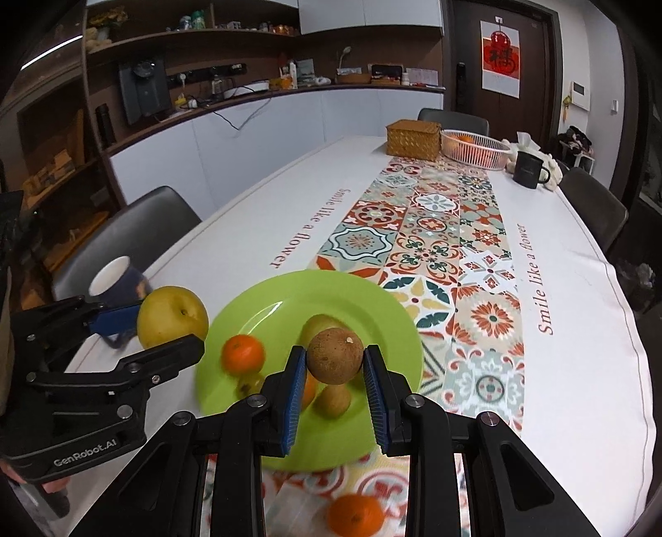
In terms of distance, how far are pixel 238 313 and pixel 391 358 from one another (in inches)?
6.75

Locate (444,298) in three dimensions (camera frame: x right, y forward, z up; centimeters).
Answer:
(13.2, 28.9, -1.7)

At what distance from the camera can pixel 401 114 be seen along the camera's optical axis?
1.460m

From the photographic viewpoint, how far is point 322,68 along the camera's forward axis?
156.9cm

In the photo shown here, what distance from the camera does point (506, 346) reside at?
9.05 inches

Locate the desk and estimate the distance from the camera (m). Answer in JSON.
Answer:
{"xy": [232, 248], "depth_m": 0.401}

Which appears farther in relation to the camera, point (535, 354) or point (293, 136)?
point (293, 136)

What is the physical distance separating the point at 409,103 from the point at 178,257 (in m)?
1.740

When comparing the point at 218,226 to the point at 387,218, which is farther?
the point at 218,226

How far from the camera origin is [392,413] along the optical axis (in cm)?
7.0

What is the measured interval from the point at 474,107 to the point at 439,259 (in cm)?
208.8

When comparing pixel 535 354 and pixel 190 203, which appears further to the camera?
pixel 190 203

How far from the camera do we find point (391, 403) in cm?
7.4

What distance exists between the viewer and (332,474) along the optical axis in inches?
6.41

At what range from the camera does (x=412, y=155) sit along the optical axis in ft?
2.257

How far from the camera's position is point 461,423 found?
0.066 meters

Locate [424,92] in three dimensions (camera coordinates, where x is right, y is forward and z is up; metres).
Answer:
(0.601, 1.282, 1.293)

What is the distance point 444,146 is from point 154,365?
0.906 m

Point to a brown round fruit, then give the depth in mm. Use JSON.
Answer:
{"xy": [335, 356], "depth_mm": 108}
